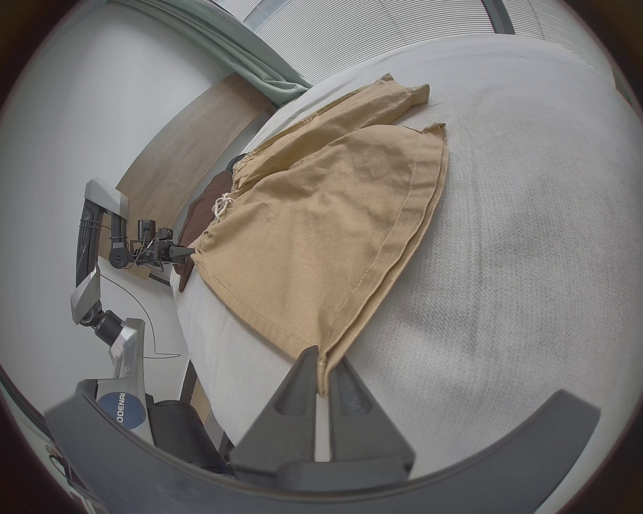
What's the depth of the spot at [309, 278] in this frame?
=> It's 13.5 cm away.
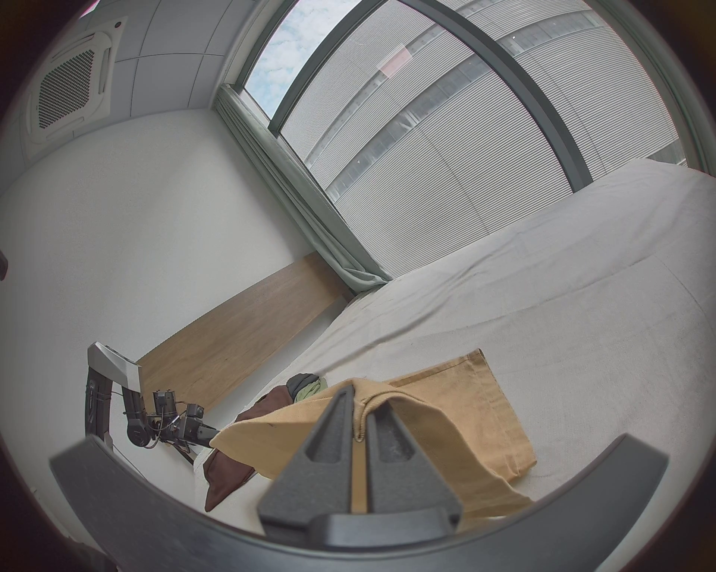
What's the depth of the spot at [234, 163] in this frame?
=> It's 125.8 cm away.
